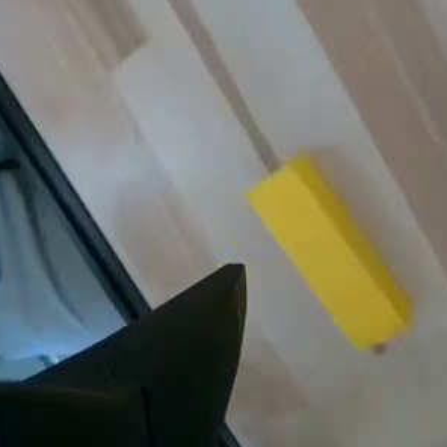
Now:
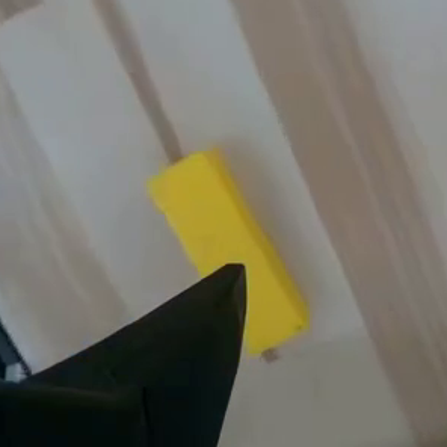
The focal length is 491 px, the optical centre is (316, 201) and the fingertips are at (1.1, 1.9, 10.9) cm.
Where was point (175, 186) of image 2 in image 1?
[271, 196]
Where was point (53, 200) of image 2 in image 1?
[177, 209]
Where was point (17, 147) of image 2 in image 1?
[144, 165]
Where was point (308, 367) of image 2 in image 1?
[415, 361]
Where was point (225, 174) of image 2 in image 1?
[317, 183]
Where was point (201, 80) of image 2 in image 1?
[288, 96]
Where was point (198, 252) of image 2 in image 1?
[297, 256]
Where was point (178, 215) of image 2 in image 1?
[277, 223]
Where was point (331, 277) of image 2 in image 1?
[431, 274]
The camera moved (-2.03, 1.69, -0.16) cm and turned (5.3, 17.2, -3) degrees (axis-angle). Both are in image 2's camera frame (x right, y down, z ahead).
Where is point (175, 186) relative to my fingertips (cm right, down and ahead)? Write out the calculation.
Match in image 1: (271, 196)
Lens distortion: small
Without the rotation = (271, 196) rotated by (-5.3, -17.2, 3) degrees = (112, 237)
Shift in x = 112 - 175 = -63 px
Pixels from centre = 112 - 316 = -204 px
Depth = (focal length × move right - pixels from centre × move ahead) / shift = (491 × (-2.03) - (-204) × (-0.16)) / (-63) = (-996.73 - 32.64) / (-63) = -1029.37 / (-63) = 16.3 cm
Right of the camera = (x - centre x) × depth / focal length = (175 - 316) × 16.3 / 491 = -4.7 cm
Down from the camera = (y - centre y) × depth / focal length = (186 - 201) × 16.3 / 491 = -0.5 cm
Offset = (right, down, depth) - fingertips = (-4.7, -0.5, 16.3) - (1.1, 1.9, 10.9) = (-5.8, -2.4, 5.4) cm
Would closing now pinch that exact spot? no
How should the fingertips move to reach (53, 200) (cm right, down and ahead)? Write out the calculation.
Match in image 1: (177, 209)
Lens distortion: small
Without the rotation = (177, 209) rotated by (-5.3, -17.2, 3) degrees = (-6, 247)
Shift in x = -6 - 53 = -59 px
Pixels from centre = -6 - 316 = -322 px
Depth = (focal length × move right - pixels from centre × move ahead) / shift = (491 × (-2.03) - (-322) × (-0.16)) / (-59) = (-996.73 - 51.52) / (-59) = -1048.25 / (-59) = 17.8 cm
Right of the camera = (x - centre x) × depth / focal length = (53 - 316) × 17.8 / 491 = -9.5 cm
Down from the camera = (y - centre y) × depth / focal length = (200 - 201) × 17.8 / 491 = 0.0 cm
Offset = (right, down, depth) - fingertips = (-9.5, 0.0, 17.8) - (1.1, 1.9, 10.9) = (-10.6, -1.9, 6.9) cm
Would closing now pinch that exact spot? no
